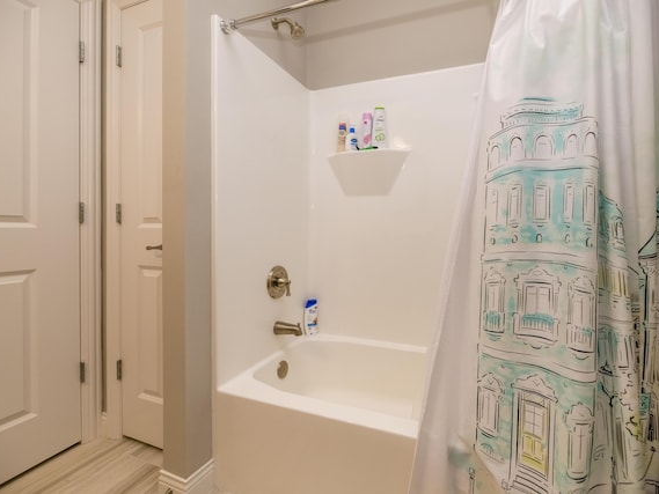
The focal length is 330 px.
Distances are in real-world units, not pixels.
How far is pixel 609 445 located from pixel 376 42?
72.4 inches

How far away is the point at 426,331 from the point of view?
162 centimetres

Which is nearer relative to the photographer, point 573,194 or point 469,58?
point 573,194

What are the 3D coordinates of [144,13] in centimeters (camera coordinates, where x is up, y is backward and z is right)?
(110, -151, -87)

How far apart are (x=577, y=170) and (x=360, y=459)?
3.16ft

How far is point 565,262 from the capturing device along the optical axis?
770 mm

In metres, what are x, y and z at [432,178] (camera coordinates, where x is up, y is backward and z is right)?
(0.33, -1.61, 0.50)

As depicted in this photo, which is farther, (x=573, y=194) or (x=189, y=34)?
(x=189, y=34)

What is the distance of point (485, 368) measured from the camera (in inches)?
33.5

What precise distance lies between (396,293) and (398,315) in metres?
0.11

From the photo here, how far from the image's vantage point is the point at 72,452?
1.46 meters

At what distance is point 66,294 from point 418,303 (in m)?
1.66

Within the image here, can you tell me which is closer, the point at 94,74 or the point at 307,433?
the point at 307,433

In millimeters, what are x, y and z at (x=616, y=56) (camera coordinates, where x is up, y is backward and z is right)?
(443, -779, 665)

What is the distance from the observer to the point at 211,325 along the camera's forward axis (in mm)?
1213

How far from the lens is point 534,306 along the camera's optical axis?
81 centimetres

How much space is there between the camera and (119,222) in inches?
62.2

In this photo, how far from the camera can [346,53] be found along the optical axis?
5.84 ft

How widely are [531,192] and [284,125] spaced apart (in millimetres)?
1173

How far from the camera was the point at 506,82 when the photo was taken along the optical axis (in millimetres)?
858

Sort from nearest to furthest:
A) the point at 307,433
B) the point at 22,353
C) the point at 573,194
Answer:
the point at 573,194 → the point at 307,433 → the point at 22,353

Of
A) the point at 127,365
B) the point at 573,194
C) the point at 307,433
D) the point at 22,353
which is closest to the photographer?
the point at 573,194

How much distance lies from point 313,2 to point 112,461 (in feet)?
6.79
